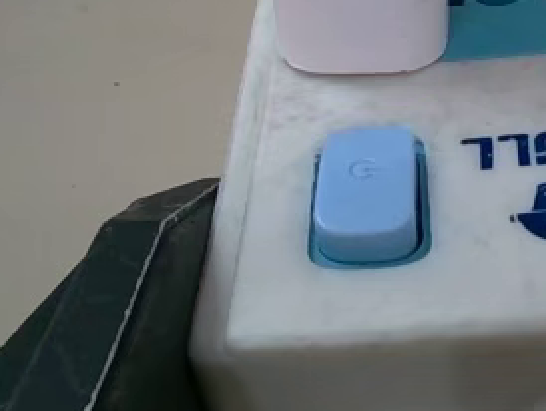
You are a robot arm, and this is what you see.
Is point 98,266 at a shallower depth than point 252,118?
Yep
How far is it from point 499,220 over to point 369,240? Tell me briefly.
As the crow flies, point 499,220 to point 369,240 is 1.4 cm.
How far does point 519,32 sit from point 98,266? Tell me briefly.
The distance of point 98,266 from point 519,32 is about 6.0 cm.
